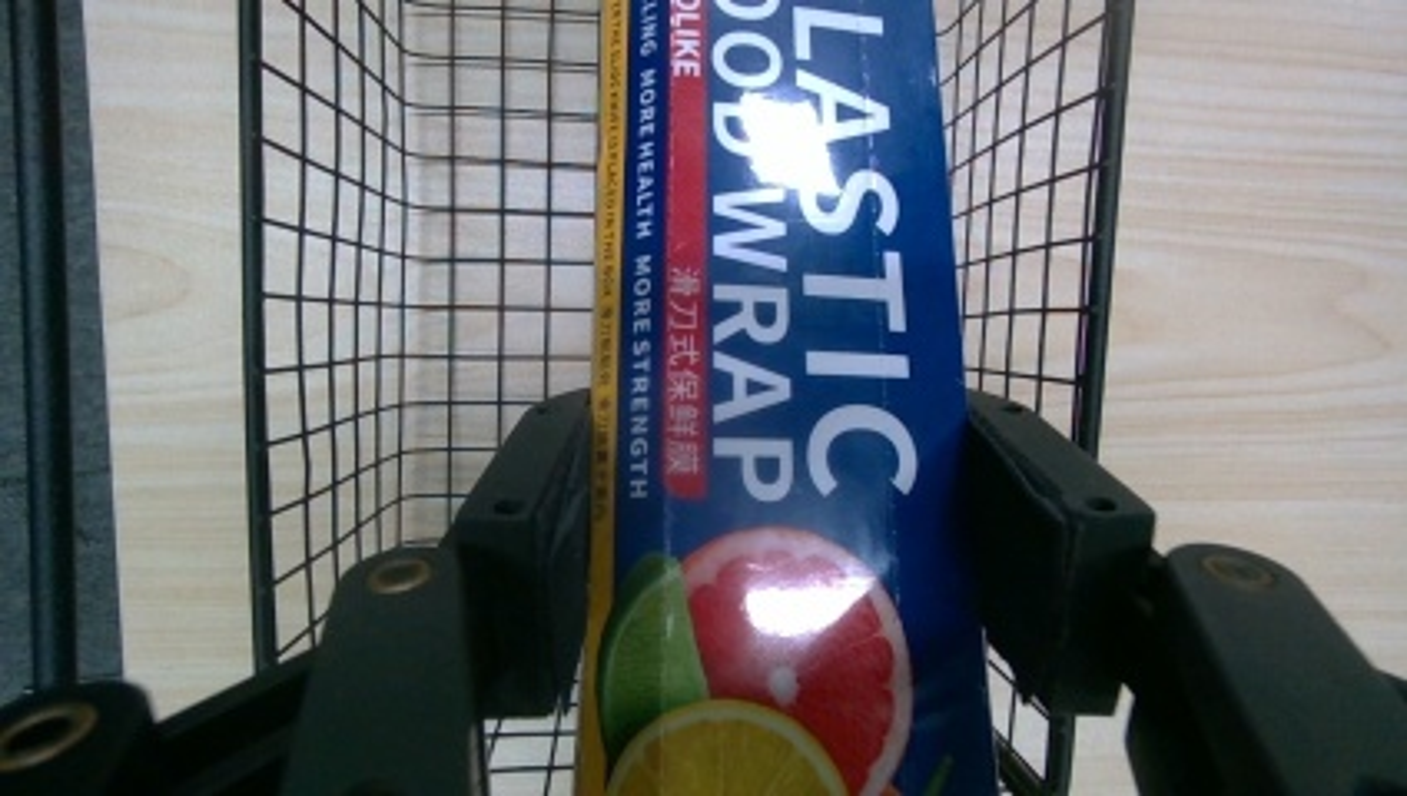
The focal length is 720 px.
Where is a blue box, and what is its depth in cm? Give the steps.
Position in the image: (781, 412)
Edges: (622, 397), (963, 397)
Size in pixels = 963 − 622 = 341 px
True size ≈ 4.2 cm
Depth = focal length × true size ÷ size in pixels = 720 × 4.2 ÷ 341 = 8.9 cm
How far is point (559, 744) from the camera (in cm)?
21.5
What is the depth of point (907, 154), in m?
0.09
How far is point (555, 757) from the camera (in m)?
0.21
